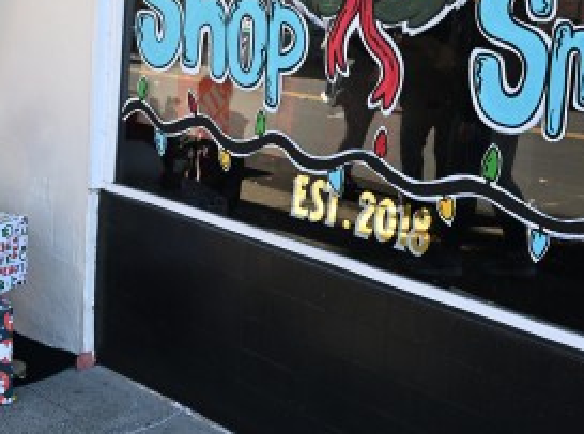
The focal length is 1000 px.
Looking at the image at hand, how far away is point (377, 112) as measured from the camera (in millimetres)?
2833

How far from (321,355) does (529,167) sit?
0.88 metres

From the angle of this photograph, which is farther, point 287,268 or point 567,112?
point 287,268

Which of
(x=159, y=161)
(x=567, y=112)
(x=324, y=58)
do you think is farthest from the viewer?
(x=159, y=161)

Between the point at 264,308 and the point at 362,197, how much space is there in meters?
0.52

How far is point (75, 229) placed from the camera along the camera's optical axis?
373cm

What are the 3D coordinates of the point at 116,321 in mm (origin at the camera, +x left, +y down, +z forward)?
(646, 386, 3700)

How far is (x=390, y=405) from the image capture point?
113 inches

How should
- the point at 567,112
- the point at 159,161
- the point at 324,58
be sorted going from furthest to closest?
the point at 159,161
the point at 324,58
the point at 567,112

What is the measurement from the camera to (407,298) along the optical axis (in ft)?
9.17

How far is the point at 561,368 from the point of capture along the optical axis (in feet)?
8.23

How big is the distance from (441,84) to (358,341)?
766 mm

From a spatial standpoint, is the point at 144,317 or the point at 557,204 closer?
the point at 557,204

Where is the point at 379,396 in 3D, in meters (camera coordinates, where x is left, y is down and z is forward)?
(-0.24, 0.49, 2.90)

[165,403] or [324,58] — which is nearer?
[324,58]

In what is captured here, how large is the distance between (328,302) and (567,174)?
829mm

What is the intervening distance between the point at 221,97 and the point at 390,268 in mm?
817

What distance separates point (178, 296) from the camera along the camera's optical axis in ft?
11.3

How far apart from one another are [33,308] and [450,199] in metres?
1.97

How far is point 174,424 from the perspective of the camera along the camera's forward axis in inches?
133

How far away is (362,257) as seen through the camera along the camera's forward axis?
2912 millimetres

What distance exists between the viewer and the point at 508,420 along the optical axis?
8.63 ft

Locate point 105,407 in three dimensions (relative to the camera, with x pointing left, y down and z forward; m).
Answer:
(0.64, 0.65, 3.46)
